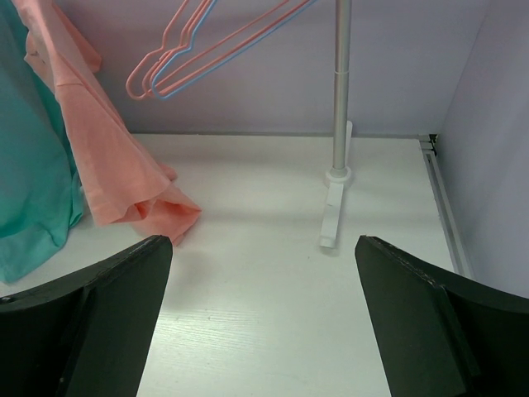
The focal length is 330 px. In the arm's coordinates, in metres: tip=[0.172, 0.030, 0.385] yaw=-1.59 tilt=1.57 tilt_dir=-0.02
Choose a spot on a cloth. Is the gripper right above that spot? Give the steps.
Cloth: pixel (129, 188)
Spot straight below the gripper: below the picture
Error right in the picture ≈ -0.209 m
Error up in the picture ≈ 0.229 m
Picture right, in the arm's axes = (cos(yaw), sin(yaw)) = (cos(-1.59), sin(-1.59)) = (-0.019, -1.000)
Picture up, in the arm's axes = (-sin(yaw), cos(yaw)) = (1.000, -0.019)
Move = error right × picture right + error up × picture up = -0.209 × (-0.019, -1.000) + 0.229 × (1.000, -0.019) = (0.233, 0.205) m
New position = tip + move = (0.172, 0.030) + (0.233, 0.205) = (0.405, 0.235) m
Length of the move = √(0.233² + 0.205²) = 0.310 m
Lined up (within 0.02 m)? 0.310 ≥ 0.02, so no
